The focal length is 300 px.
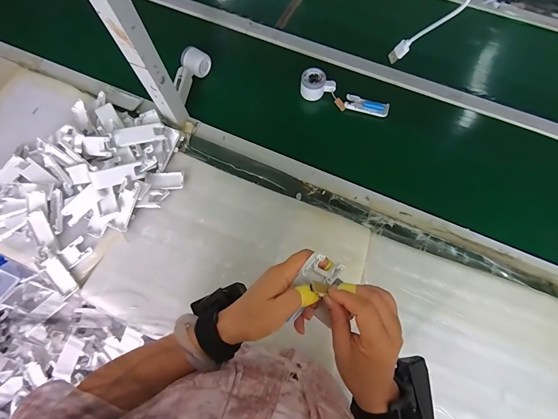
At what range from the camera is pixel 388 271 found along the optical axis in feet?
1.960

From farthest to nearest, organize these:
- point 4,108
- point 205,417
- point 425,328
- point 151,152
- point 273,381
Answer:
point 4,108
point 151,152
point 425,328
point 273,381
point 205,417

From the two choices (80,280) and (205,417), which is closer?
(205,417)

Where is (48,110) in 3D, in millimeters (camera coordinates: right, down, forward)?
(-573, -246, 742)

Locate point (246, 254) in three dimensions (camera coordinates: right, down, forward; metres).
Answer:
(-0.067, 0.092, 0.614)

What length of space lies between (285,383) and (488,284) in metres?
0.485

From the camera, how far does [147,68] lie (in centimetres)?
53.9

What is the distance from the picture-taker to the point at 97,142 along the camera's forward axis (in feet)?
2.027

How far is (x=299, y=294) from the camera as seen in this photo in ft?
0.995

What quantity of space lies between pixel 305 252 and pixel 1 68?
0.959 m

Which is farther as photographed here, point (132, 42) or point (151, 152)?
point (151, 152)

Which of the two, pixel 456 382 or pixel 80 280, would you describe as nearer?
pixel 456 382

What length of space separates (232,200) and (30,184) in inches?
17.23

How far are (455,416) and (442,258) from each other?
272mm

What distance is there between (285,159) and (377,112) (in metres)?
0.251

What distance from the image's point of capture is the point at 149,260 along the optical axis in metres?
0.622

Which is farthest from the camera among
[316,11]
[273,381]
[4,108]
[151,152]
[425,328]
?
[316,11]

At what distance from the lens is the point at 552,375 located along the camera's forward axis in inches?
20.23

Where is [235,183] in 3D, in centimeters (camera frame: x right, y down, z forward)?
(-9.8, -5.9, 66.8)

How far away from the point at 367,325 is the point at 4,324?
2.781 ft

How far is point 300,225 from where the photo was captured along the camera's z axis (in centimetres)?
62.7

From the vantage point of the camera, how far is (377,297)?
305 millimetres

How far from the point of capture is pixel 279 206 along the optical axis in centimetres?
64.4
